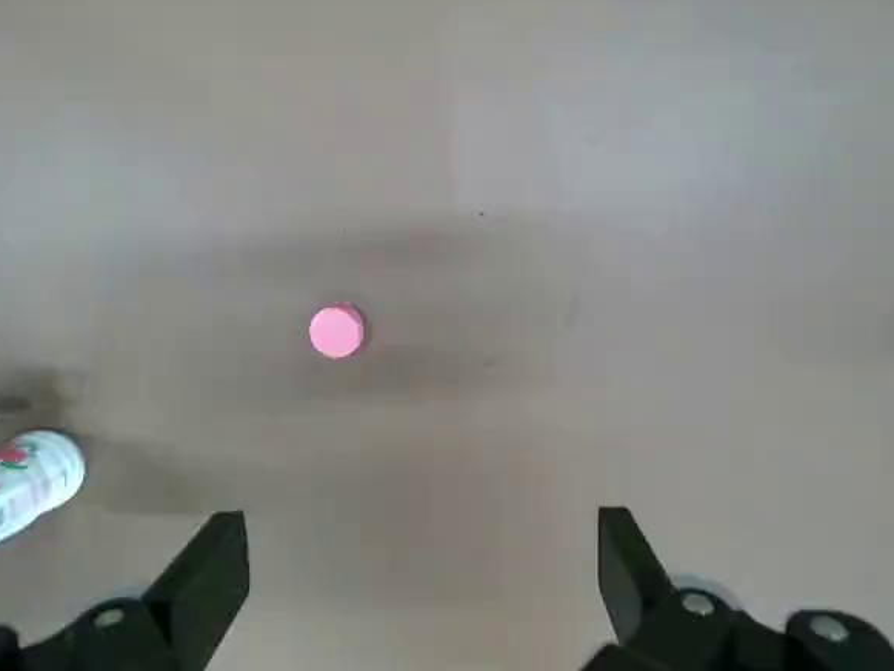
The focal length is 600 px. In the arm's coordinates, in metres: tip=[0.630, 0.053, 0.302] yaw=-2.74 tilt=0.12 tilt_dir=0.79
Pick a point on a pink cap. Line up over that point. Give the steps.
Pink cap: pixel (337, 331)
Going straight down, the gripper lands at: (496, 313)
Gap right in the image ≈ -0.118 m
Gap up in the image ≈ -0.013 m
Image right, in the arm's axes = (cos(yaw), sin(yaw)) = (cos(-2.74), sin(-2.74)) = (-0.920, -0.391)
Image up, in the arm's axes = (-sin(yaw), cos(yaw)) = (0.391, -0.920)
Move = gap right · image right + gap up · image up = -0.118 · (-0.920, -0.391) + (-0.013) · (0.391, -0.920) = (0.103, 0.058) m
New position = tip + move = (0.630, 0.053) + (0.103, 0.058) = (0.733, 0.111) m
Distance to move = √(0.103² + 0.058²) = 0.118 m
Lined up already (within 0.02 m)? 0.118 ≥ 0.02, so no
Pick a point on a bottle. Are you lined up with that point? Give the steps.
Bottle: pixel (36, 471)
Going straight down, the gripper lands at: (496, 313)
Gap right in the image ≈ -0.354 m
Gap up in the image ≈ -0.121 m
Image right, in the arm's axes = (cos(yaw), sin(yaw)) = (cos(-2.74), sin(-2.74)) = (-0.920, -0.391)
Image up, in the arm's axes = (-sin(yaw), cos(yaw)) = (0.391, -0.920)
Move = gap right · image right + gap up · image up = -0.354 · (-0.920, -0.391) + (-0.121) · (0.391, -0.920) = (0.278, 0.250) m
New position = tip + move = (0.630, 0.053) + (0.278, 0.250) = (0.908, 0.303) m
Distance to move = √(0.278² + 0.250²) = 0.374 m
Lined up (within 0.02 m)? 0.374 ≥ 0.02, so no
